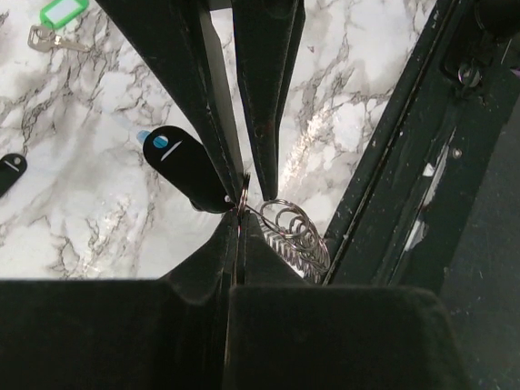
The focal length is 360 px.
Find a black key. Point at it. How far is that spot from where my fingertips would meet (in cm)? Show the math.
Where the fingertips would meet: pixel (241, 221), depth ≈ 14.9 cm
Black key: pixel (173, 151), depth ≈ 15.5 cm
Forward = object depth − fingertip depth = 15.5 − 14.9 = 0.6 cm
Right of the fingertips ≈ -3.0 cm
Down from the fingertips ≈ -2.9 cm
Distance = √(forward² + right² + down²) = √(0.6² + (-3.0)² + (-2.9)²) = 4.2 cm
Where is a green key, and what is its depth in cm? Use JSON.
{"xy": [71, 3], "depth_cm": 33.9}
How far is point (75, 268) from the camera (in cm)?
32.5
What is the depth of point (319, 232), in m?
0.38
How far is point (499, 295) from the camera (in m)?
0.42
